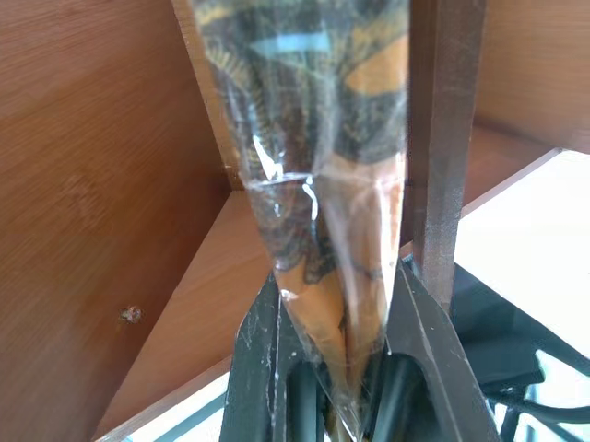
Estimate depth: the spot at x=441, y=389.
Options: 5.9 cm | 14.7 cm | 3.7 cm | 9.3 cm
5.9 cm
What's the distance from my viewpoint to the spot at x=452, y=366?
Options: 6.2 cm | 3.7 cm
6.2 cm
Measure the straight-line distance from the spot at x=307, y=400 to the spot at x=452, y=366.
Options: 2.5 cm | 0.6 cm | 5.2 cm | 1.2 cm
2.5 cm
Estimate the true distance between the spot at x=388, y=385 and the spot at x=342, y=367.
0.8 cm
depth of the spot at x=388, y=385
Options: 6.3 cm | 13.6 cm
6.3 cm
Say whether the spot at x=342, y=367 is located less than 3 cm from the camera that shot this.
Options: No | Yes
No
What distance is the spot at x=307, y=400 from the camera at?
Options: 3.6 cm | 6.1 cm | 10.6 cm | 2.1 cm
6.1 cm
